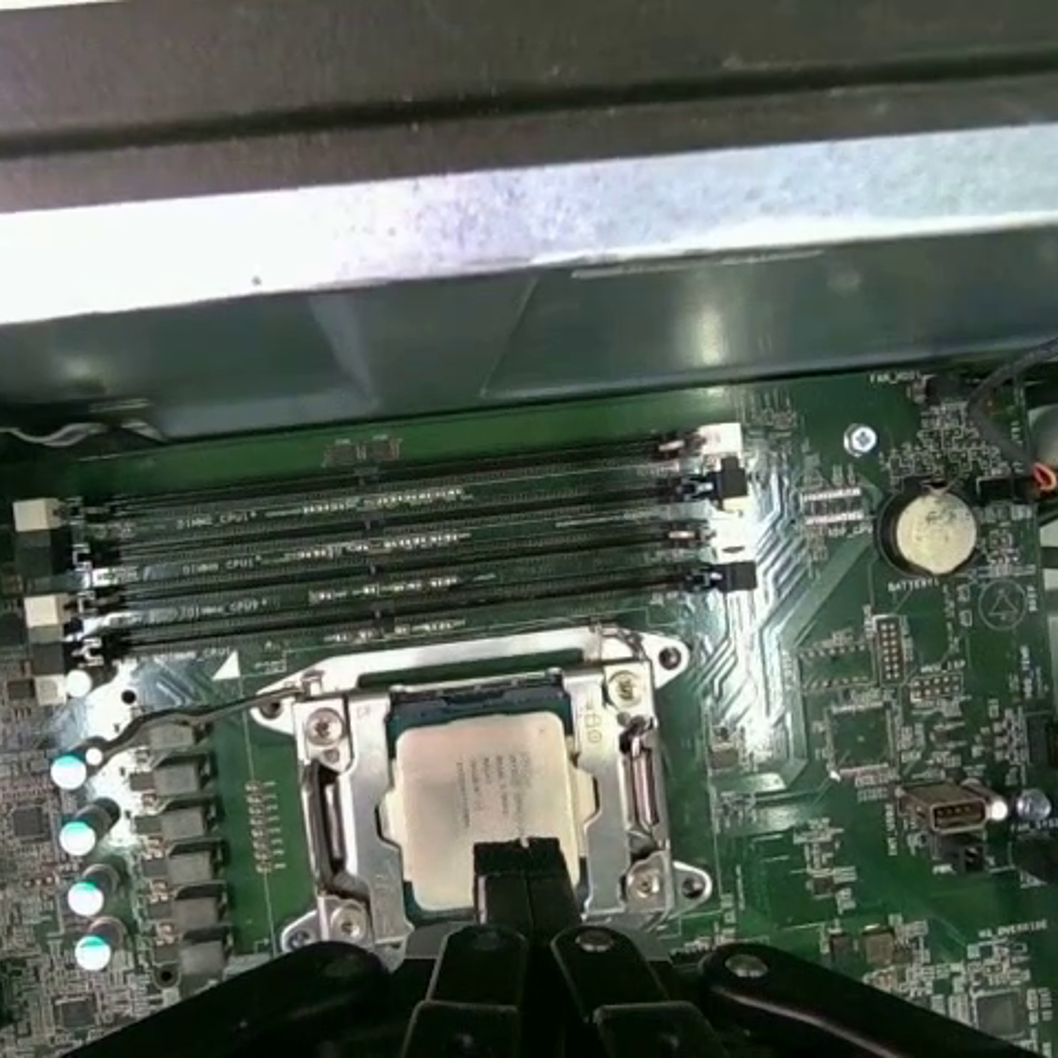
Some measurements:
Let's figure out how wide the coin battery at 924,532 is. Somewhere near 0.9 inches.
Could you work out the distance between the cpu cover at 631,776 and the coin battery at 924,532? Around 3.5 inches, point to point.
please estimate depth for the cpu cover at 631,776 Estimated at 8.0 inches.
